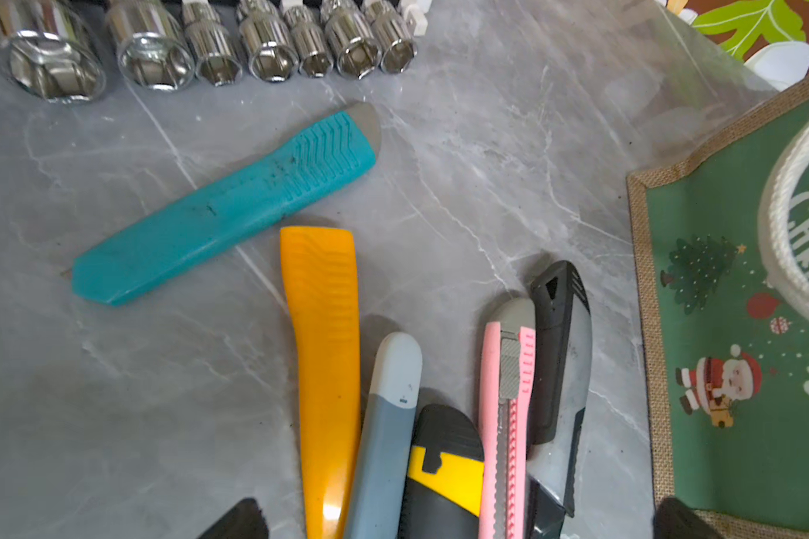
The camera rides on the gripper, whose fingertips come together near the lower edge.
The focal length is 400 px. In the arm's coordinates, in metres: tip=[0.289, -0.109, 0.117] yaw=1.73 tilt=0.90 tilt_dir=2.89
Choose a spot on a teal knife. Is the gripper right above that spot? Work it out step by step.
Teal knife: at (328, 155)
Going straight down, the gripper lands at: (365, 489)
Offset right in the picture: about -0.031 m
Offset up in the picture: about 0.150 m
Picture right, in the arm's axes = (cos(yaw), sin(yaw)) = (cos(1.73), sin(1.73)) = (-0.159, 0.987)
Picture up, in the arm's axes = (-sin(yaw), cos(yaw)) = (-0.987, -0.159)
Move = offset right * picture right + offset up * picture up = -0.031 * (-0.159, 0.987) + 0.150 * (-0.987, -0.159) = (-0.143, -0.054) m
Goal = tip + move = (0.289, -0.109) + (-0.143, -0.054) = (0.146, -0.163) m
Length of the move = sqrt((-0.143)^2 + (-0.054)^2) = 0.153 m
Lined up (within 0.02 m)? 0.153 >= 0.02, so no
